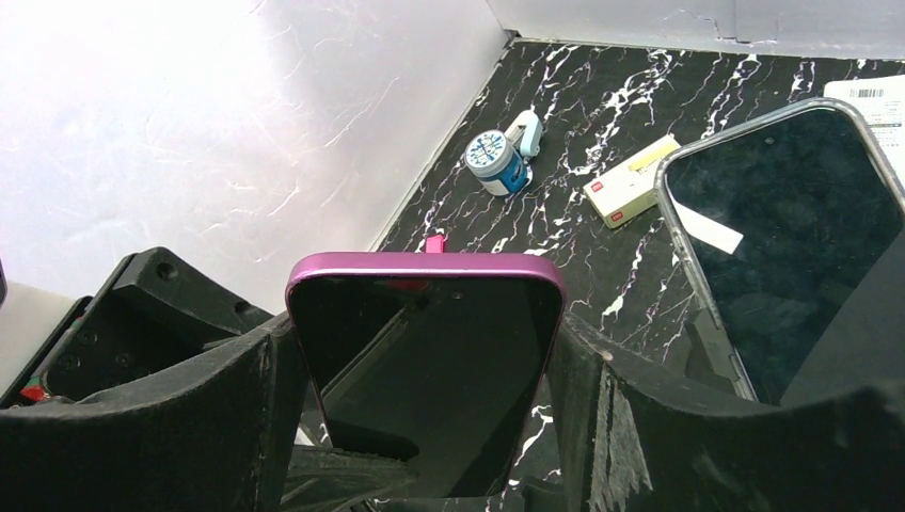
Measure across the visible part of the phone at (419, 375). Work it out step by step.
Physical size ≈ 6.6 cm
Opposite edges: (311, 375), (541, 375)
Size in the image = 541 - 311 = 230 px
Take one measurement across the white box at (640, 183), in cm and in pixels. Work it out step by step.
Physical size ≈ 6.1 cm
Opposite edges: (626, 160), (653, 205)
Size in the image = sqrt((653 - 626)^2 + (205 - 160)^2) = 52 px
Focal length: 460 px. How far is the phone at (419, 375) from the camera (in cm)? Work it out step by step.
Distance = focal length * physical size / size in the image = 460 * 6.6 / 230 = 13.2 cm
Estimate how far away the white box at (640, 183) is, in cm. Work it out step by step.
Distance = focal length * physical size / size in the image = 460 * 6.1 / 52 = 54.0 cm
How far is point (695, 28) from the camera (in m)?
0.588
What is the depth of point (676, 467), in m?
0.063
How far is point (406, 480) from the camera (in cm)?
16.9
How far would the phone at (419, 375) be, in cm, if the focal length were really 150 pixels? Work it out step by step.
Distance = focal length * physical size / size in the image = 150 * 6.6 / 230 = 4.3 cm
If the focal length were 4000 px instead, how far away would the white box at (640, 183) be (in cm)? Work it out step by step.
Distance = focal length * physical size / size in the image = 4000 * 6.1 / 52 = 469.2 cm
